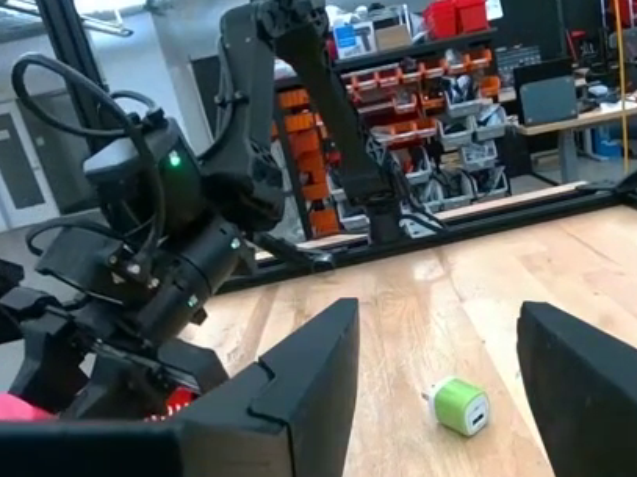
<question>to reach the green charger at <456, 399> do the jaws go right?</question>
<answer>yes</answer>
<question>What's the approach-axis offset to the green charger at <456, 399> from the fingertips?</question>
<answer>approx. 20.0 centimeters</answer>
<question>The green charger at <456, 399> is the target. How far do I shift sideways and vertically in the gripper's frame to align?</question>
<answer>3.8 centimeters right; 18.1 centimeters down</answer>
